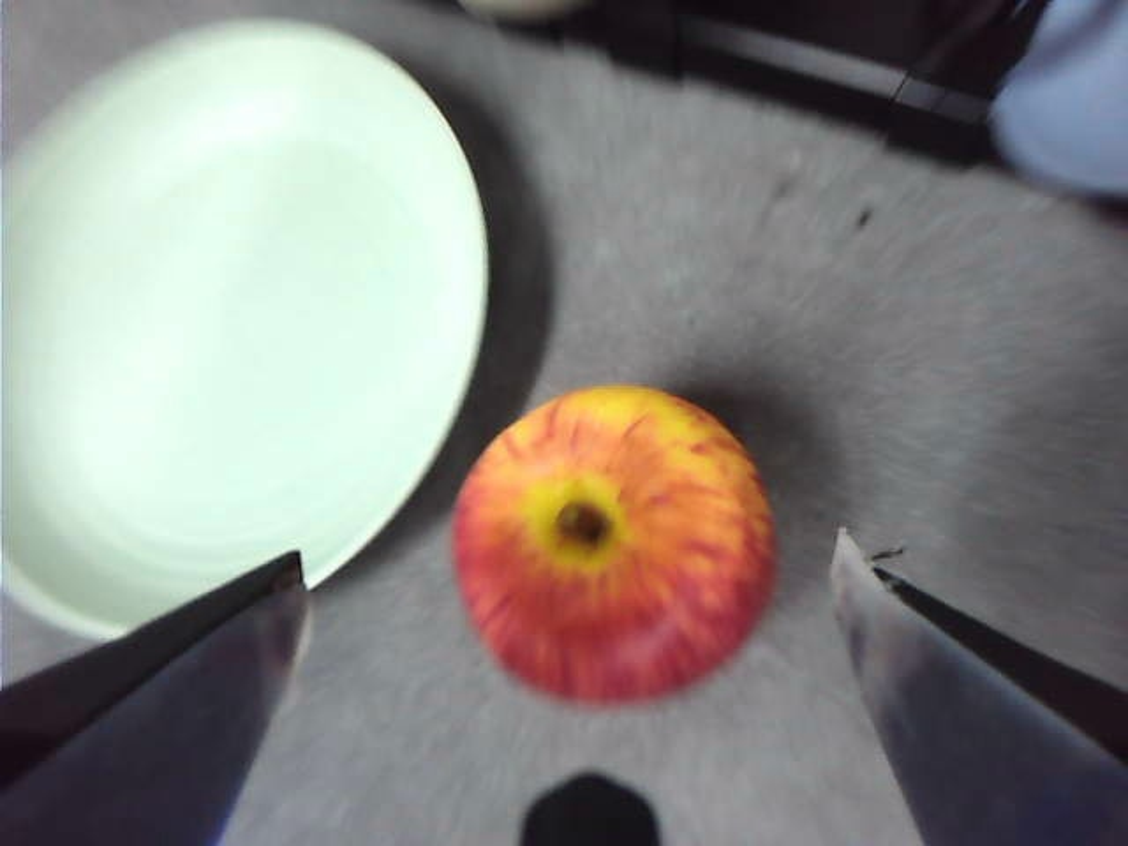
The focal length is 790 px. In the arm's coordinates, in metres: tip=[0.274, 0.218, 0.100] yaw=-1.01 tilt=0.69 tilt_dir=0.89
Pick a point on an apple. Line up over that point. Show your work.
Apple: pixel (614, 538)
Going straight down, the gripper lands at: (612, 586)
Offset right in the image ≈ 0.001 m
Offset up in the image ≈ 0.010 m
Image right, in the arm's axes = (cos(yaw), sin(yaw)) = (cos(-1.01), sin(-1.01)) = (0.532, -0.847)
Image up, in the arm's axes = (-sin(yaw), cos(yaw)) = (0.847, 0.532)
Move = offset right * image right + offset up * image up = 0.001 * (0.532, -0.847) + 0.010 * (0.847, 0.532) = (0.009, 0.004) m
Target = tip + move = (0.274, 0.218) + (0.009, 0.004) = (0.283, 0.222) m
Distance to move = sqrt(0.009^2 + 0.004^2) = 0.010 m
Lined up to begin with (within 0.02 m)? 0.010 < 0.02, so yes
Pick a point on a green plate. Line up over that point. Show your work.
Green plate: pixel (212, 300)
Going straight down, the gripper lands at: (612, 586)
Offset right in the image ≈ -0.149 m
Offset up in the image ≈ 0.101 m
Image right, in the arm's axes = (cos(yaw), sin(yaw)) = (cos(-1.01), sin(-1.01)) = (0.532, -0.847)
Image up, in the arm's axes = (-sin(yaw), cos(yaw)) = (0.847, 0.532)
Move = offset right * image right + offset up * image up = -0.149 * (0.532, -0.847) + 0.101 * (0.847, 0.532) = (0.006, 0.180) m
Target = tip + move = (0.274, 0.218) + (0.006, 0.180) = (0.280, 0.398) m
Distance to move = sqrt(0.006^2 + 0.180^2) = 0.180 m
Lined up to begin with (within 0.02 m)? 0.180 >= 0.02, so no
